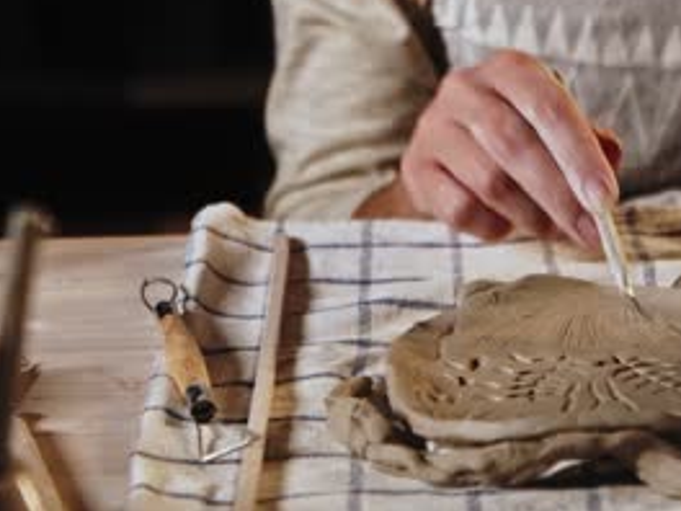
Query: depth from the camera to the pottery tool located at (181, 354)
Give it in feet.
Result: 4.4
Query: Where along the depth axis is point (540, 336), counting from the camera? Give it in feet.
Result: 4.4
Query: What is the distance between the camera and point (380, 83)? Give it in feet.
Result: 5.7
